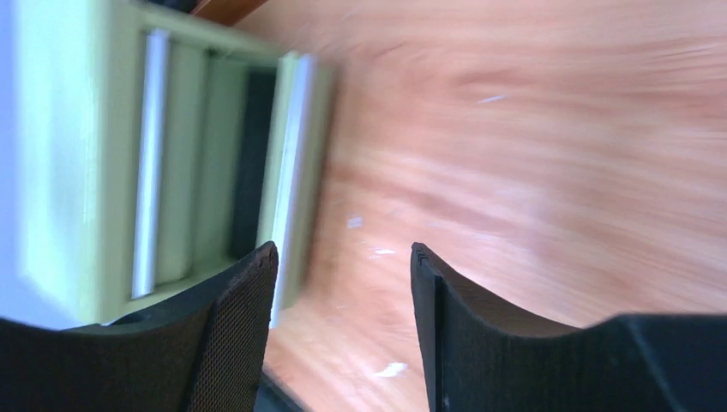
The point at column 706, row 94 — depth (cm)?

19.0

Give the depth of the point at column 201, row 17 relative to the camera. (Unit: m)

0.430

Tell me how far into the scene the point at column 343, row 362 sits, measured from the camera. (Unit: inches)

14.2

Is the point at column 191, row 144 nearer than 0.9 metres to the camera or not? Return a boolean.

true

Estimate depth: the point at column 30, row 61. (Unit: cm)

31.0

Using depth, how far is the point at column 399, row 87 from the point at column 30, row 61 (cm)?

31.4

